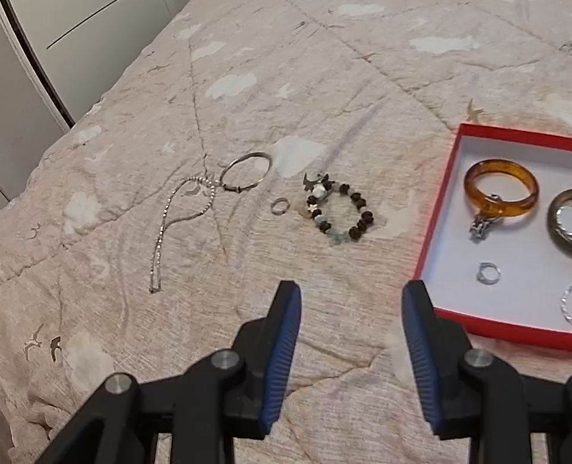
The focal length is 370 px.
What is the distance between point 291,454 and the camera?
0.767 feet

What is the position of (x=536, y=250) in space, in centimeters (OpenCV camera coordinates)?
(20.9, 2.0, 25.6)

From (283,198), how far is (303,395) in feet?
0.664

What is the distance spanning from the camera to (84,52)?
3.493ft

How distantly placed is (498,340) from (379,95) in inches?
13.75

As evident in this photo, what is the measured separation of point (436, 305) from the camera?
26.5 cm

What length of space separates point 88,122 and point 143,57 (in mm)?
338

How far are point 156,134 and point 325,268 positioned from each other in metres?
0.406

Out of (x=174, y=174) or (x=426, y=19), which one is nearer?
(x=174, y=174)

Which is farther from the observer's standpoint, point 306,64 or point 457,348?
point 306,64

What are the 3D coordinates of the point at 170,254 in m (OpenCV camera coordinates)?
(-0.132, 0.027, 0.402)

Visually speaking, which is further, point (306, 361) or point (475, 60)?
point (475, 60)

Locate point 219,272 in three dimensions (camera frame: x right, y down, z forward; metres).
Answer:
(-0.067, 0.041, 0.361)

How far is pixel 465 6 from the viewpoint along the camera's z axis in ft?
1.877

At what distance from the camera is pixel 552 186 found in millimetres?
280

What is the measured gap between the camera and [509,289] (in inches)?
9.78

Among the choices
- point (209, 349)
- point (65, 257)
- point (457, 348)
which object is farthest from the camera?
point (65, 257)

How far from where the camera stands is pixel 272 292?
32.1 cm

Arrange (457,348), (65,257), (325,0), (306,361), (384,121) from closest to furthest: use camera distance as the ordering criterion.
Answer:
(457,348) → (306,361) → (384,121) → (65,257) → (325,0)

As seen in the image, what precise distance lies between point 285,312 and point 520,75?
1.600 ft

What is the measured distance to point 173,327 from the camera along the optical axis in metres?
0.348

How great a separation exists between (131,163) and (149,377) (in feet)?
1.113

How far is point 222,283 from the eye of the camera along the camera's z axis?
353mm
